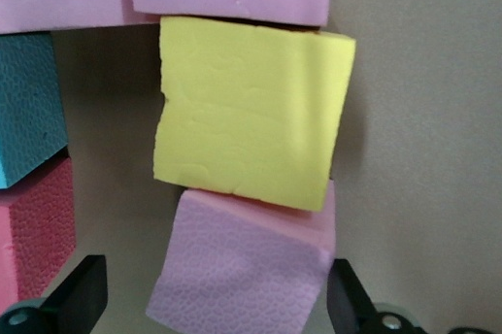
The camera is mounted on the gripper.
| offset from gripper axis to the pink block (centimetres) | 1.0 right / 1.2 up |
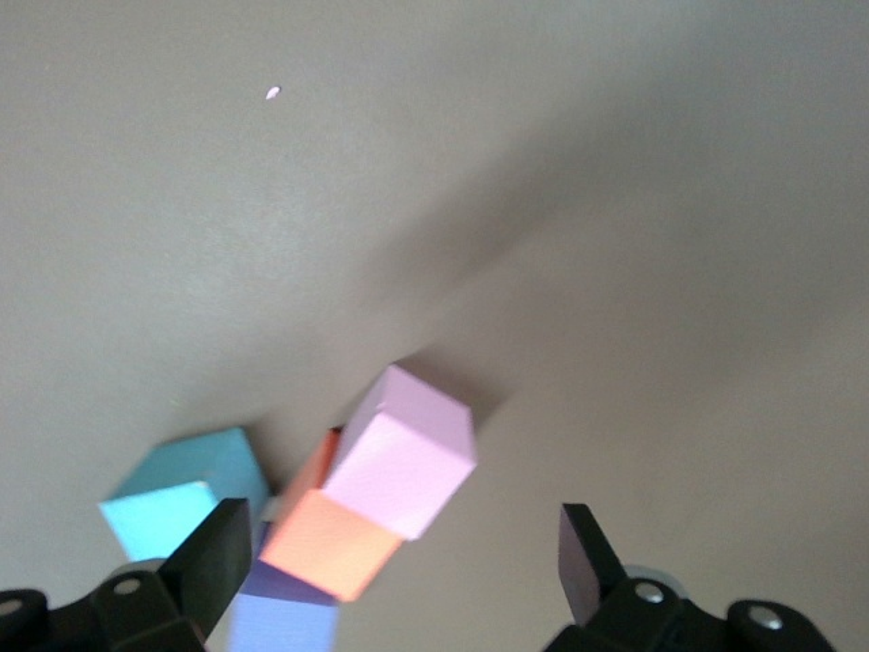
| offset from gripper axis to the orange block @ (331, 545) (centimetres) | 5.0 left / 6.8 down |
